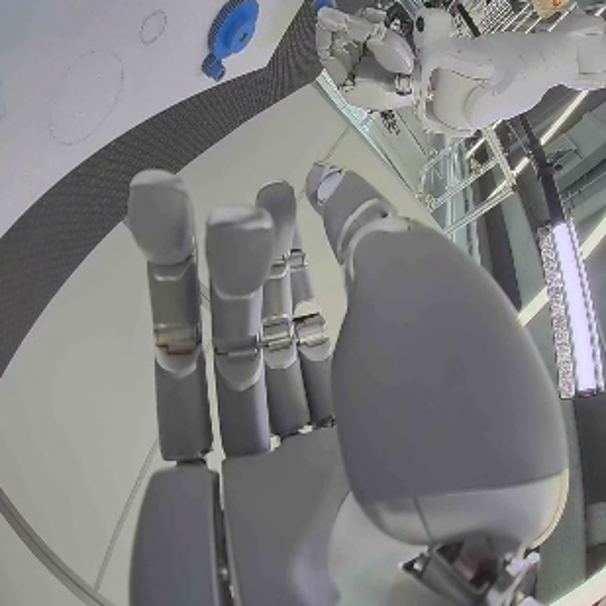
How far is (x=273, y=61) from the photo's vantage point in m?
0.385

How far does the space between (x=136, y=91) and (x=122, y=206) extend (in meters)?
0.158

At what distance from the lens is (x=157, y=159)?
0.311 m

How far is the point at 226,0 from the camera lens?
0.179 m

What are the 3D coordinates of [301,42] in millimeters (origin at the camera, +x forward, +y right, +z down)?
(401, -22, -387)

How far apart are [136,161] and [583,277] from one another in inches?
34.09

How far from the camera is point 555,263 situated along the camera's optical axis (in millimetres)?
456

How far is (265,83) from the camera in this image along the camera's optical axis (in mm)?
438

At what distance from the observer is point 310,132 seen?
1.305 meters

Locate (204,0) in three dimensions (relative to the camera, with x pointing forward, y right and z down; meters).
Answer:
(0.160, -0.096, -0.197)

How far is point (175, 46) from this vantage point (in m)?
0.178

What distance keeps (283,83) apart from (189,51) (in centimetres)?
38.3

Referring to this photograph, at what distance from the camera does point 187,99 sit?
0.269 meters

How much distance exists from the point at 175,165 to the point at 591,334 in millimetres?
874

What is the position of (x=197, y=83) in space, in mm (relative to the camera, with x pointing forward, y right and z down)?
(254, -131, -194)

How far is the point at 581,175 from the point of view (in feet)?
7.073
